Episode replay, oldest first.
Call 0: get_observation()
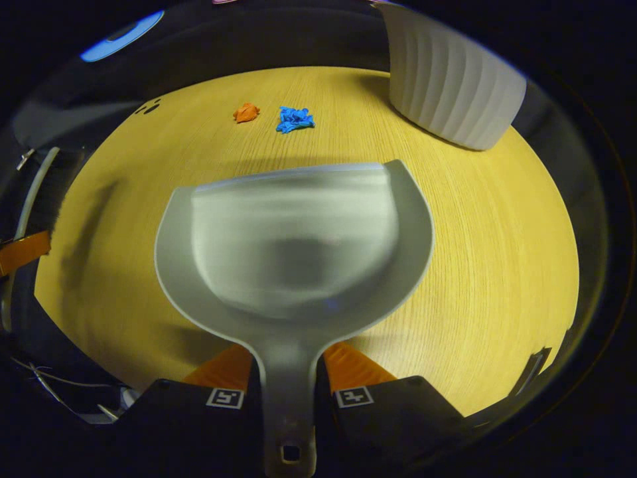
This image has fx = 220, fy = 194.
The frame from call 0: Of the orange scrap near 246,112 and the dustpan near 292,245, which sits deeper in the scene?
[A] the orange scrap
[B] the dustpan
[A]

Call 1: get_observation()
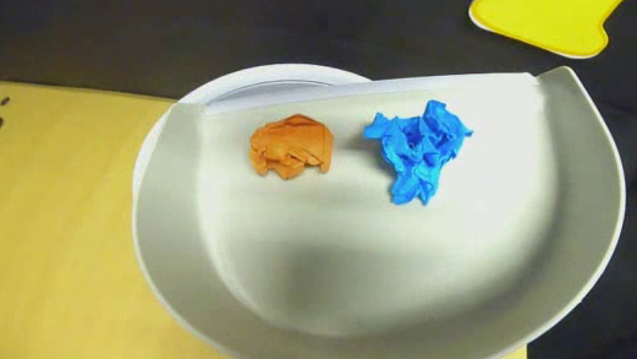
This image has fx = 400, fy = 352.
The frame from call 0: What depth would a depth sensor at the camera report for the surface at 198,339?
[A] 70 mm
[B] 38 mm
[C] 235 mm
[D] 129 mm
[D]

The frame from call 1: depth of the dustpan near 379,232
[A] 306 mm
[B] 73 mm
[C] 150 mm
[C]

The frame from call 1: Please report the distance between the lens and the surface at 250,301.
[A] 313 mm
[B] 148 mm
[B]

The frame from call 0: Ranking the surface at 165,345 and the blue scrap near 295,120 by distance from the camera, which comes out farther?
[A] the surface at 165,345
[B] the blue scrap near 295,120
[B]

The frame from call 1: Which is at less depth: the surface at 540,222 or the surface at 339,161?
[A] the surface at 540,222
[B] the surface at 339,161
[A]

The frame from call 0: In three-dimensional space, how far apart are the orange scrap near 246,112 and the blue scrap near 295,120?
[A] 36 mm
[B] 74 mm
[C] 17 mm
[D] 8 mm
[B]

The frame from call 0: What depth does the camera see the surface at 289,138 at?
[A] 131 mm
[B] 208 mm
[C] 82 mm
[B]

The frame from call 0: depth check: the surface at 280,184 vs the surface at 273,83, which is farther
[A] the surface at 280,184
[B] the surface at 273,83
[B]

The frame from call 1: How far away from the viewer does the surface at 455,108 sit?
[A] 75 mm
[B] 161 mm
[B]

